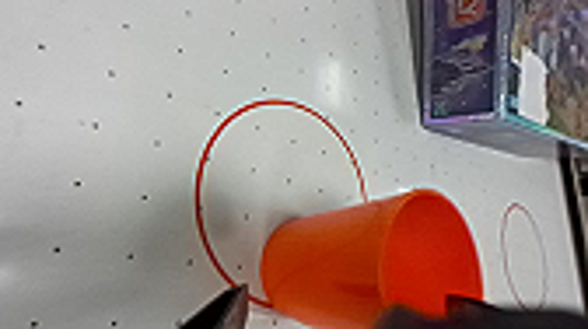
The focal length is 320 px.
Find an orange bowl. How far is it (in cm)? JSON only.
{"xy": [376, 264], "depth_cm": 9.8}
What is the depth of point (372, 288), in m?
0.098
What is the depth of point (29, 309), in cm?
10.6
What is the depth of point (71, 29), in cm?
12.9
